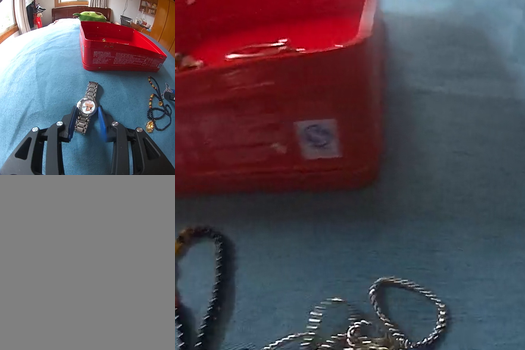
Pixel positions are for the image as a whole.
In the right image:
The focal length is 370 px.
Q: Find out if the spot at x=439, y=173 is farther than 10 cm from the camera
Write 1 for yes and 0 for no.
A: 1
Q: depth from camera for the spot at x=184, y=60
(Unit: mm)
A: Looks like 280 mm.
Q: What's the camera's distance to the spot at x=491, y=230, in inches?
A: The spot at x=491, y=230 sits about 5.7 in away.
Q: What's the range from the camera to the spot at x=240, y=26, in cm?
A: It's about 33.2 cm away.
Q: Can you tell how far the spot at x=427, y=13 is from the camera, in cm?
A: That's 30.7 cm.
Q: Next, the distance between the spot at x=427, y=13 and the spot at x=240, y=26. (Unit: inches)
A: Approximately 6.9 in.
